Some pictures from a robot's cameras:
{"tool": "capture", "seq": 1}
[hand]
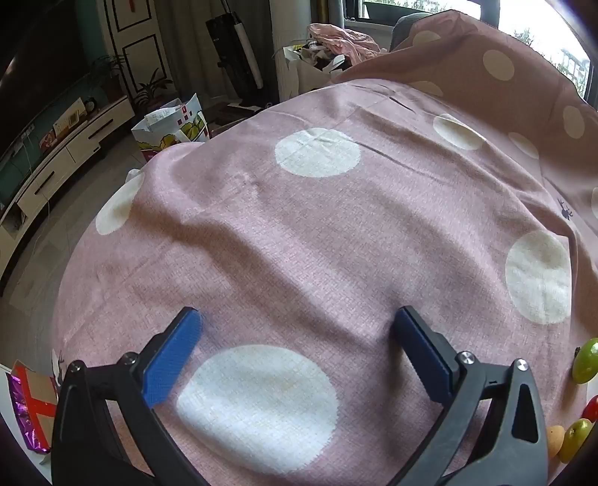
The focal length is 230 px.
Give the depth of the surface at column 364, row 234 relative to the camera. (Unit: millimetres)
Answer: around 127mm
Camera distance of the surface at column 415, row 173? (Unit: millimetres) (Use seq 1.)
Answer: around 155mm
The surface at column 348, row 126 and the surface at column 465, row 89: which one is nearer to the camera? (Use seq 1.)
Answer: the surface at column 348, row 126
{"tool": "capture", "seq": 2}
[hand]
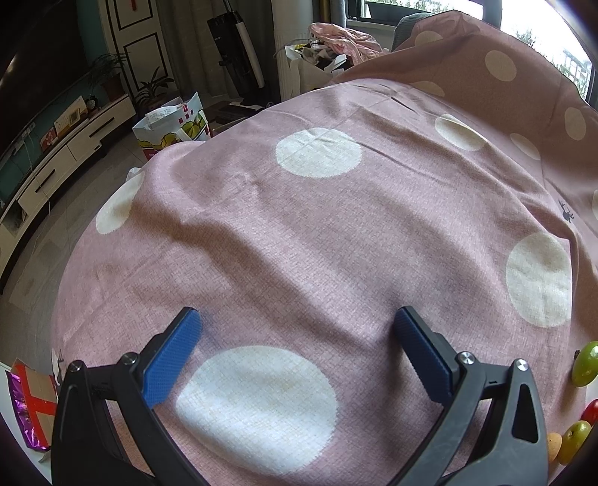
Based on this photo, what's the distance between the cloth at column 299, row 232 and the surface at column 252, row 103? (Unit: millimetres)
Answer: around 1183mm
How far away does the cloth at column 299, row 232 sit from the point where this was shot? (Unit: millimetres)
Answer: around 128mm
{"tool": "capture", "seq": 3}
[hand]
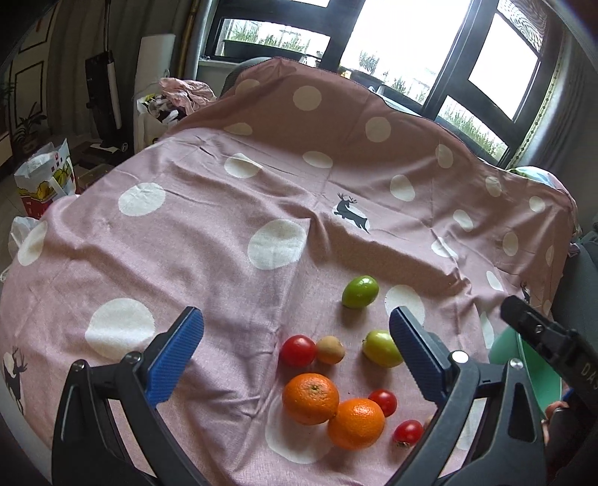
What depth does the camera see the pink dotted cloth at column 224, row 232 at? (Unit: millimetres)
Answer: around 257mm
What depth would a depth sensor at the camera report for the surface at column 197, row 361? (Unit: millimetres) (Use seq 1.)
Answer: around 90mm
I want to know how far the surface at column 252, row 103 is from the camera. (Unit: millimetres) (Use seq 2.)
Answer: around 1023mm
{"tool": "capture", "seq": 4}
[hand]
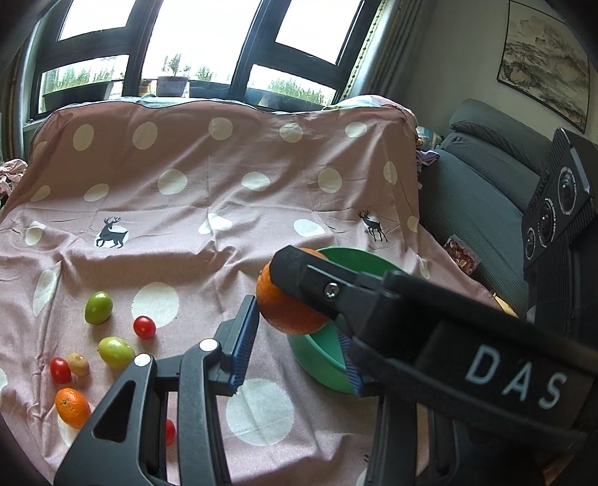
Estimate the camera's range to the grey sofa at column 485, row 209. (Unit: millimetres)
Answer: around 578mm
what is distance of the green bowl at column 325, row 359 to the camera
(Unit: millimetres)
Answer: around 176mm
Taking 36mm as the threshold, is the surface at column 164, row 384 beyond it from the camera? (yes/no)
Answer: yes
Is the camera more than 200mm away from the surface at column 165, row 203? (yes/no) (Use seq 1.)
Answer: no
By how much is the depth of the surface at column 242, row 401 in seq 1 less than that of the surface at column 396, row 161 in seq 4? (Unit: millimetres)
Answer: 533mm
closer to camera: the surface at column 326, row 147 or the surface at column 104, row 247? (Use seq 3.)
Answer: the surface at column 104, row 247
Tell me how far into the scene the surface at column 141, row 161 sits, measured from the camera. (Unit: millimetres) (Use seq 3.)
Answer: around 296mm
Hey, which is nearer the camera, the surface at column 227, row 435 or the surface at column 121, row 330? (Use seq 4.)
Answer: the surface at column 227, row 435
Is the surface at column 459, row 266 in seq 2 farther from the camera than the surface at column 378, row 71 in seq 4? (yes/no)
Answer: no
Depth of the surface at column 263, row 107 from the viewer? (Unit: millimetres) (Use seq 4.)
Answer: around 1174mm
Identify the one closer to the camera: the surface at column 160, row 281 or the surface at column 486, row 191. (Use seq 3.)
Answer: the surface at column 160, row 281
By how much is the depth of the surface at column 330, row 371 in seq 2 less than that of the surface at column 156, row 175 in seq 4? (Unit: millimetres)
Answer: 330mm
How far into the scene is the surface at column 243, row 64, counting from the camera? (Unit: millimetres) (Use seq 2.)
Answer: around 811mm
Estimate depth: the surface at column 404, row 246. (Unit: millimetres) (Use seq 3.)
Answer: around 350mm
